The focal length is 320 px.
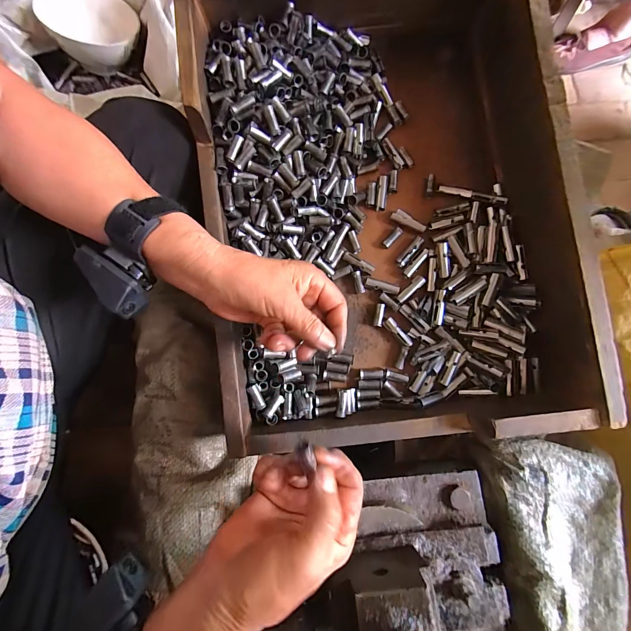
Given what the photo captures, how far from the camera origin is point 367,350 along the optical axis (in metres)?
0.355

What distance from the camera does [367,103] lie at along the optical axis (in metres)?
0.356

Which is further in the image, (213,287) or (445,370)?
(445,370)

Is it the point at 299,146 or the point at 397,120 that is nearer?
the point at 299,146

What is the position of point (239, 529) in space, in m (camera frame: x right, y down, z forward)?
(-0.053, 0.149, 0.232)

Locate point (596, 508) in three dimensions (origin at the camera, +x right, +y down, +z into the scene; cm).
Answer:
(25.9, 17.7, 30.4)

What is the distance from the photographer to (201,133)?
309 millimetres

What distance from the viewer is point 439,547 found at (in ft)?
0.927

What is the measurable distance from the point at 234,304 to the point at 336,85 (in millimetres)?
268

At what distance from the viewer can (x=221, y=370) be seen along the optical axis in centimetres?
29.9

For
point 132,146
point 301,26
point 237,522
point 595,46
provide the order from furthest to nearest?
point 595,46 > point 301,26 > point 132,146 > point 237,522

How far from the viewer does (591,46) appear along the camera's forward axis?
0.917 m

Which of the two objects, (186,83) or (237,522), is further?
(186,83)

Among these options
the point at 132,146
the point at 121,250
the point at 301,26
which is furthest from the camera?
the point at 301,26

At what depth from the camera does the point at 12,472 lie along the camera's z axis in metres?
0.255

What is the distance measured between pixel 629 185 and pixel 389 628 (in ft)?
3.856

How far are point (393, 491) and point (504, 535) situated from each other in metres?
0.103

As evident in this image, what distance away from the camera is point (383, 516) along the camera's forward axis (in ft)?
0.963

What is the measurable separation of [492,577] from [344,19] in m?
0.572

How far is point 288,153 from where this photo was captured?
1.053 ft

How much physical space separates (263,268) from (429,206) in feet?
0.713

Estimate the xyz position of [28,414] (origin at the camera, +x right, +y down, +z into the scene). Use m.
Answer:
(-0.239, 0.082, 0.272)

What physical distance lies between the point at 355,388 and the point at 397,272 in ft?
0.441
